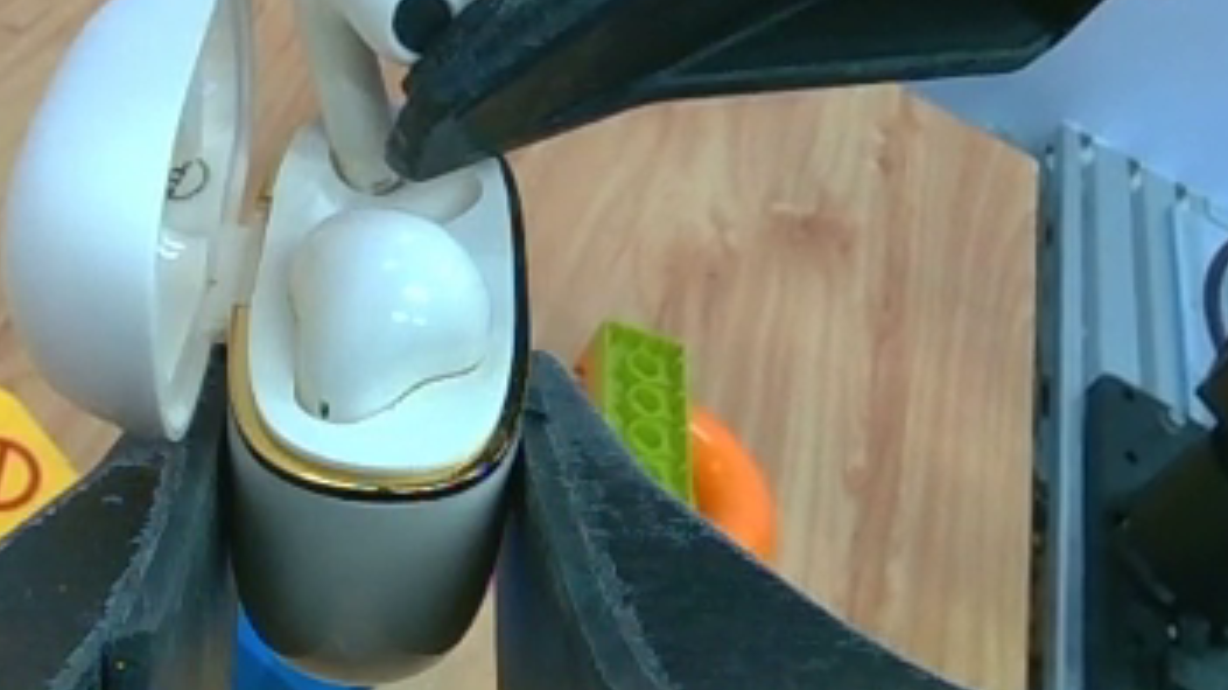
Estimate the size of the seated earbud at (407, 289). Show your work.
Real span ≈ 1.4 cm
Edges: (295, 346), (470, 258)
Span in the image = √((470 - 295)² + (346 - 258)²) = 196 px
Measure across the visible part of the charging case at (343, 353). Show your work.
Real span ≈ 4.9 cm
Edges: (77, 36), (498, 537)
Span in the image = √((498 - 77)² + (537 - 36)²) = 654 px
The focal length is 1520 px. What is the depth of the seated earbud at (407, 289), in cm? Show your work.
Depth = focal length · real span / span in the image = 1520 · 1.4 / 196 = 10.9 cm
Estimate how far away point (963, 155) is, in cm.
78.0
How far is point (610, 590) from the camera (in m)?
0.090
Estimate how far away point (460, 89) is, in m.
0.121
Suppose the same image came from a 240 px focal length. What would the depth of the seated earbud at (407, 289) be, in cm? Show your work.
Depth = focal length · real span / span in the image = 240 · 1.4 / 196 = 1.7 cm
